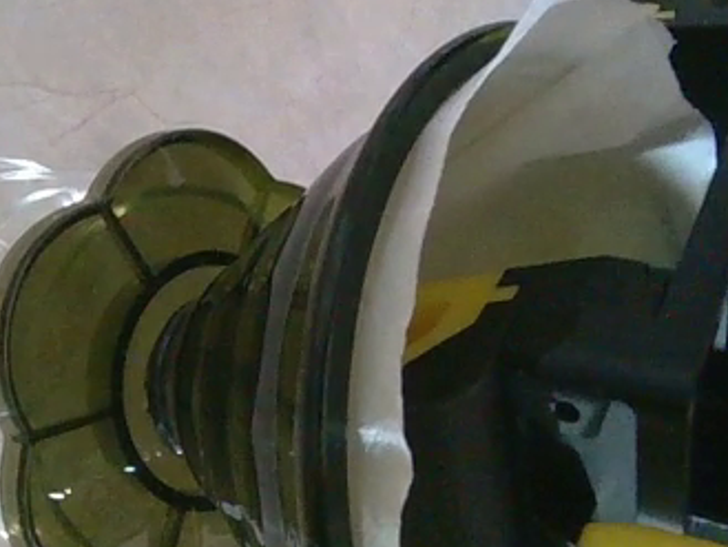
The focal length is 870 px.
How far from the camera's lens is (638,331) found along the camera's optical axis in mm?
99

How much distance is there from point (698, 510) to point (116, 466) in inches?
3.62

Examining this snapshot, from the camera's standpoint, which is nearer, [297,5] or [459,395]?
[459,395]

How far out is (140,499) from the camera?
153 mm

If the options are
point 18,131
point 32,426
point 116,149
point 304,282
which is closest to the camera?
point 304,282

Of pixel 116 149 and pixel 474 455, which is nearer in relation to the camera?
pixel 474 455

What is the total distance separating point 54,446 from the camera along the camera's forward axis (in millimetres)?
140

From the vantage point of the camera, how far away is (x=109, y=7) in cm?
27.3

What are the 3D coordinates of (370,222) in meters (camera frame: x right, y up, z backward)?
(0.000, 0.005, -0.092)

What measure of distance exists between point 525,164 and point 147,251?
7.0 cm

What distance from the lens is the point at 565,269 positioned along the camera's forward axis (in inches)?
4.38

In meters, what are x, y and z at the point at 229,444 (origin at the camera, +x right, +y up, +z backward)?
(-0.019, -0.023, -0.118)

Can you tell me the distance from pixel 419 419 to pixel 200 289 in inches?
2.98

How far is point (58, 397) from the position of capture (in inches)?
5.55

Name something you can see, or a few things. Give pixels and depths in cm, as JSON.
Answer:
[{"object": "dripper", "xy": [173, 373], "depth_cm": 14.7}, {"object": "coffee filter", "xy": [572, 129], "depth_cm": 12.8}]

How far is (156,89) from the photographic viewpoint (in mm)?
288

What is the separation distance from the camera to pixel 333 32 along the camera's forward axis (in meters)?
0.366
